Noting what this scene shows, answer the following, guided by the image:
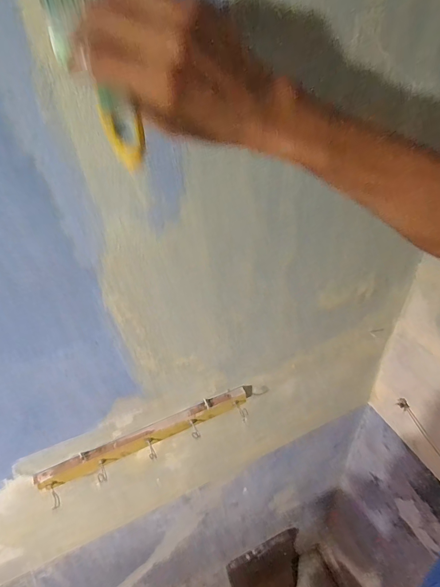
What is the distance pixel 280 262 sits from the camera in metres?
0.530

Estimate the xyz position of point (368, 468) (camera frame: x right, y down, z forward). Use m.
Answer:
(0.500, 0.589, 1.066)

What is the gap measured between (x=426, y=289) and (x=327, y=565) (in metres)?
1.815

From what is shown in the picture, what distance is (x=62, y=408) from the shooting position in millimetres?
506

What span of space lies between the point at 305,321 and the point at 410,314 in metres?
0.280

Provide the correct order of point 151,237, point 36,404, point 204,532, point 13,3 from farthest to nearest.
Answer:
point 204,532 → point 36,404 → point 151,237 → point 13,3

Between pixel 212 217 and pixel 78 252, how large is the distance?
0.167 metres

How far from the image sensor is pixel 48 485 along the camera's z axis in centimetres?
55.9

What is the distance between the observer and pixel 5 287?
382 millimetres

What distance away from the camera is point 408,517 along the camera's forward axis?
0.949 m

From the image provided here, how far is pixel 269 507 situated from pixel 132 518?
61.8cm

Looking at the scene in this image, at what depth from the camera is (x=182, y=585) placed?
1216 mm

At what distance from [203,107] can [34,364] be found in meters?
0.387

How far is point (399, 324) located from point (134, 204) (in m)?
0.663

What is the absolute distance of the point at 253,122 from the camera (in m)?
0.244

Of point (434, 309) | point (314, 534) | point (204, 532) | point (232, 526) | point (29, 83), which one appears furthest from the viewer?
point (314, 534)

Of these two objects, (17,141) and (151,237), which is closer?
(17,141)

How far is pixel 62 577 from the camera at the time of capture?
2.615 feet

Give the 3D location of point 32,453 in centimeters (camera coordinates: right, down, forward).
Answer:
(-30.7, 26.4, 54.0)

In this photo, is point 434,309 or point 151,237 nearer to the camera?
point 151,237

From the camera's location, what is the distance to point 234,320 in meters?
0.546

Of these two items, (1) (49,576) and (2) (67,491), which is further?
(1) (49,576)

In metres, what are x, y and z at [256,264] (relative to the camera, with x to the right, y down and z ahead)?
(0.056, -0.043, 0.508)
